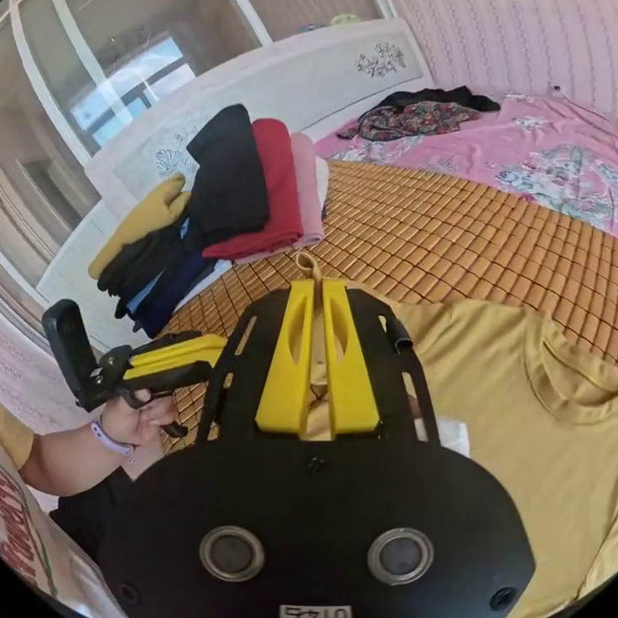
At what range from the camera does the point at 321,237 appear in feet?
1.547

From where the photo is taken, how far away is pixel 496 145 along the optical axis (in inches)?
16.84

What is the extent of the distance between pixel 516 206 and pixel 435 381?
1.256 ft

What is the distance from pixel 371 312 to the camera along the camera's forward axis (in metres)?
0.094

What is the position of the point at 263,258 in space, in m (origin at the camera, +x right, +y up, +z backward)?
(-0.112, 0.121, -0.561)

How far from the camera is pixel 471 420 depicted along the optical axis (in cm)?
21.1

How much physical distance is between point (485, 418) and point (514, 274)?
0.213 meters

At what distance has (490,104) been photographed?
0.547m

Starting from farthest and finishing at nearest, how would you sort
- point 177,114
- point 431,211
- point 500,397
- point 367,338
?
1. point 177,114
2. point 431,211
3. point 500,397
4. point 367,338

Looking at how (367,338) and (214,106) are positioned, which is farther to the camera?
(214,106)

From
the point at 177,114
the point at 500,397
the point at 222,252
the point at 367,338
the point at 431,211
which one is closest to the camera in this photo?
the point at 367,338

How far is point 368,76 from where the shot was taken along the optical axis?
2.560 ft

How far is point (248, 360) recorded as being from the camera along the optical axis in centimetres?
7.9

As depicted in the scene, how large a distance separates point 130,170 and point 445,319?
43.82 inches

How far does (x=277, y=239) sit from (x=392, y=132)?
0.660 metres

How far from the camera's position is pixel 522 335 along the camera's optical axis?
8.81 inches

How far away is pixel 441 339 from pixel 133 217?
0.647 metres

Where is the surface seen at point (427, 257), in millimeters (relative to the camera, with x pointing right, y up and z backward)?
(197, 82, -354)

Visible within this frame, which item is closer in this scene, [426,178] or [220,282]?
[426,178]

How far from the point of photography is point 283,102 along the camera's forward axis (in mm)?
750

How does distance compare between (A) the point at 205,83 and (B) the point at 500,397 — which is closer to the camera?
(B) the point at 500,397

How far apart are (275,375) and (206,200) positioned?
50.2 cm

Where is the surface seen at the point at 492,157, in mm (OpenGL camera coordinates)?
(482, 384, -412)
